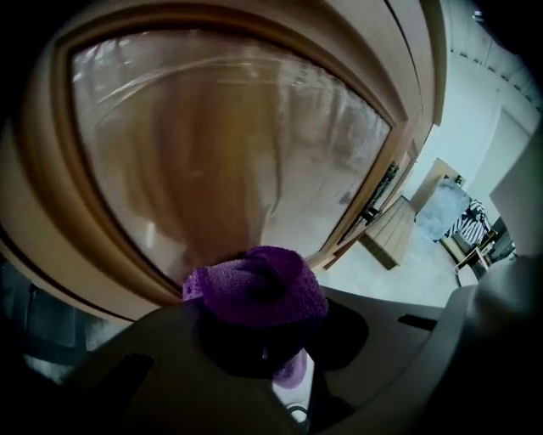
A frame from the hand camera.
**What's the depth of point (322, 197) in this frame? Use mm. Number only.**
123

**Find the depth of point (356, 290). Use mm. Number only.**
585

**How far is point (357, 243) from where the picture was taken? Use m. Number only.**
0.823

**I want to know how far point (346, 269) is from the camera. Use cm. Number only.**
66.8

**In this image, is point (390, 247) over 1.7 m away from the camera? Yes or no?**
no

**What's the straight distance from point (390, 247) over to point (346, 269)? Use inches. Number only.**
16.2

